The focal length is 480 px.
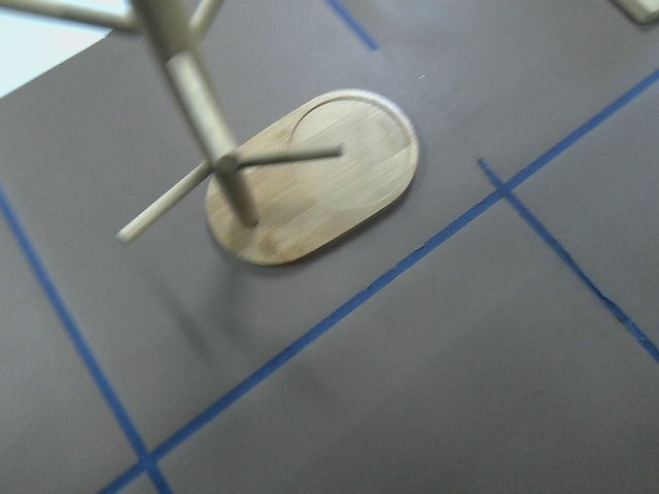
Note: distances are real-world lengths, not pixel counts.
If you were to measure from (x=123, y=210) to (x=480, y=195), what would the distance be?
0.349 metres

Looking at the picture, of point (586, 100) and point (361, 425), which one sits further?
point (586, 100)

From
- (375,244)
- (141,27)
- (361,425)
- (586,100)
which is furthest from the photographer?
(586,100)

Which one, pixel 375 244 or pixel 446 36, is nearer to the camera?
pixel 375 244

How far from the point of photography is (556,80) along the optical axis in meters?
0.506

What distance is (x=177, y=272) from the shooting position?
44.8 centimetres

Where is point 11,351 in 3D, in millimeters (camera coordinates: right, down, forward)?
(-285, 91, 428)

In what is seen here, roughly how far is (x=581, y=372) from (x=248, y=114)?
0.399 meters

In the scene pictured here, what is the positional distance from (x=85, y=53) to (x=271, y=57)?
0.204 meters

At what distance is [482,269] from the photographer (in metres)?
0.446

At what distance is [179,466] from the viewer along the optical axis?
39.7 centimetres

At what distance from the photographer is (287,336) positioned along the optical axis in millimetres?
429

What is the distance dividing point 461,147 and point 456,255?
11.5 cm

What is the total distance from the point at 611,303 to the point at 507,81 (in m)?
0.247

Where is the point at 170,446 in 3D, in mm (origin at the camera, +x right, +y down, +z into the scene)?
(-134, 165, 402)

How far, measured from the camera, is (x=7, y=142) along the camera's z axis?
19.35 inches

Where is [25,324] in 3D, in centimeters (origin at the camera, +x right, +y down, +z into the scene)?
(-27.8, 6.8, 43.5)

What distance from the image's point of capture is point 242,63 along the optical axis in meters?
0.516

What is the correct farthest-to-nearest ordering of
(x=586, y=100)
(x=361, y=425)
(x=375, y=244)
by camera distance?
(x=586, y=100) > (x=375, y=244) > (x=361, y=425)

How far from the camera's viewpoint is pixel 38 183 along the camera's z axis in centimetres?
47.7

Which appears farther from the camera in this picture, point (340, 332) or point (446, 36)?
point (446, 36)

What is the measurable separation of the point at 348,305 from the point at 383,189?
11.6 cm

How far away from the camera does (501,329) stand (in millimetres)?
428
